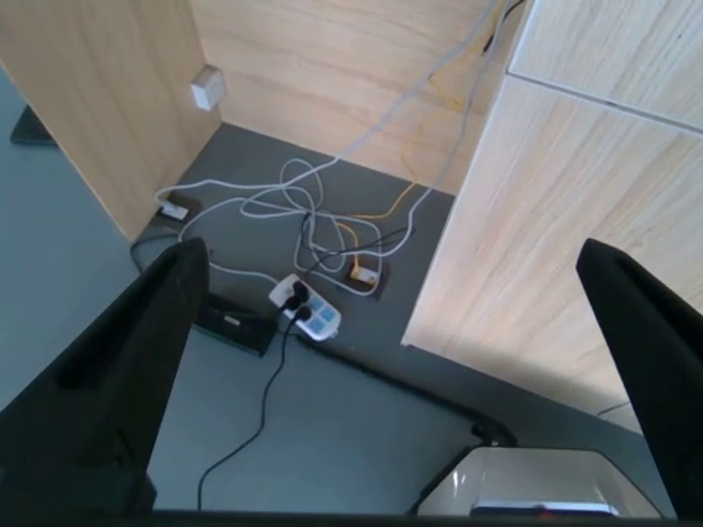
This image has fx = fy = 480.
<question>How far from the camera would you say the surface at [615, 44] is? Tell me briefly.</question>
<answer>Depth: 0.387m.</answer>
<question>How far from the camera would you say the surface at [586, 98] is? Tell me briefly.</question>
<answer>Depth: 0.433m.</answer>
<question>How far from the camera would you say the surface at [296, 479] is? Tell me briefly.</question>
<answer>Depth: 0.932m.</answer>
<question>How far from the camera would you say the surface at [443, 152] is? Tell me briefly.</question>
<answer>Depth: 1.127m.</answer>
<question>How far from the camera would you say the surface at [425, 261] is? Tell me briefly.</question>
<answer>Depth: 1.156m.</answer>
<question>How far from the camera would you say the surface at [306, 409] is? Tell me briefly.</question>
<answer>Depth: 0.991m.</answer>
